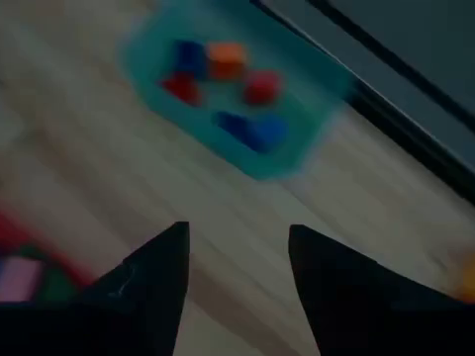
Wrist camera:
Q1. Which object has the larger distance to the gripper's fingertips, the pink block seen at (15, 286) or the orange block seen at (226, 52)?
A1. The orange block.

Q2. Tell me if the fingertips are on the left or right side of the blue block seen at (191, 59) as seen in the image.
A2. Right.

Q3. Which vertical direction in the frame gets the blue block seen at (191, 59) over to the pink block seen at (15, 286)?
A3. Down.

